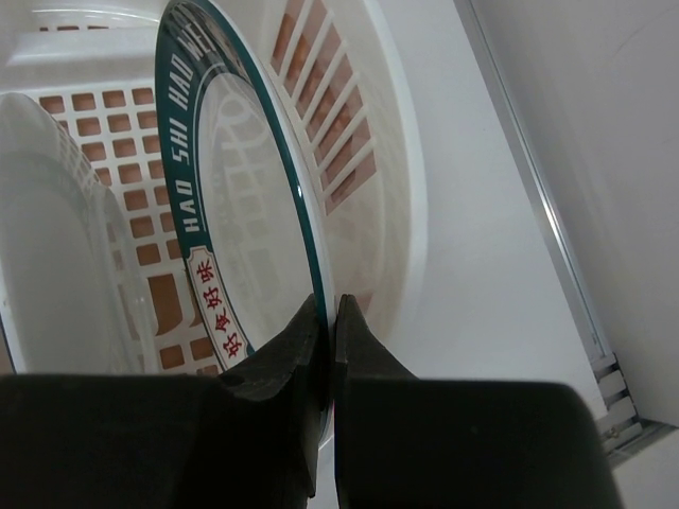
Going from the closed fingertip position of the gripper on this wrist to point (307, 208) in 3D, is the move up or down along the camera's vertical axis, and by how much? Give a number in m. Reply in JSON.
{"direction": "up", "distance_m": 0.031}

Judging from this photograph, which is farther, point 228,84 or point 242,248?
point 242,248

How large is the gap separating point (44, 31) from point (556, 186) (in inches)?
20.38

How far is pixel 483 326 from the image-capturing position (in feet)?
1.313

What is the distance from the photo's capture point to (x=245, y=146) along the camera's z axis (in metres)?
0.196

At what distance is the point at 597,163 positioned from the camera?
0.444 meters

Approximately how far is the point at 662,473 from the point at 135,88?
61.8 cm

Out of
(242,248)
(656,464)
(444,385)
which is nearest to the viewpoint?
(444,385)

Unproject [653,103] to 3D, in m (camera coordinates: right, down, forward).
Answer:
(0.281, -0.137, 0.380)

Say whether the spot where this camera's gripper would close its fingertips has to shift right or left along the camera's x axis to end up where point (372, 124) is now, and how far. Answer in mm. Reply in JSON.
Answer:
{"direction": "right", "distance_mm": 20}

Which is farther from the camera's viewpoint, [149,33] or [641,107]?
[641,107]

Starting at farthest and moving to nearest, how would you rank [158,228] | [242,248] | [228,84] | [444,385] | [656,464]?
[656,464] → [158,228] → [242,248] → [228,84] → [444,385]

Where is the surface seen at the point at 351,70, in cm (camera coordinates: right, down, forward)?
(0.2, -11.4, 26.0)

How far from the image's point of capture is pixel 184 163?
22.6cm

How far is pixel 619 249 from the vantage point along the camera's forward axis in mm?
444

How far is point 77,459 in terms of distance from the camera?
3.0 centimetres

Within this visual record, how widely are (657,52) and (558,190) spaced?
0.547ft

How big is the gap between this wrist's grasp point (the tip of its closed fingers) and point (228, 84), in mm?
105

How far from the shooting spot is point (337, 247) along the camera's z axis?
0.310 m

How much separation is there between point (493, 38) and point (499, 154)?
16.5 cm

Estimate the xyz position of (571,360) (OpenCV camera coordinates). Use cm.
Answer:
(22.8, 11.1, 42.2)

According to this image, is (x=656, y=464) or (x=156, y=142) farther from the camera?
(x=656, y=464)

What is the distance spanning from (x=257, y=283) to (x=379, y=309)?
6.6 centimetres

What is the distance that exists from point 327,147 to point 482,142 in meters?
0.205

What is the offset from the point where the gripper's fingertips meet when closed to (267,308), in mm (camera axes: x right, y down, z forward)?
(-37, 11, 71)

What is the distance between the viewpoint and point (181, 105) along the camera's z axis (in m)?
0.203

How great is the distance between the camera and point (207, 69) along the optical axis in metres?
0.179
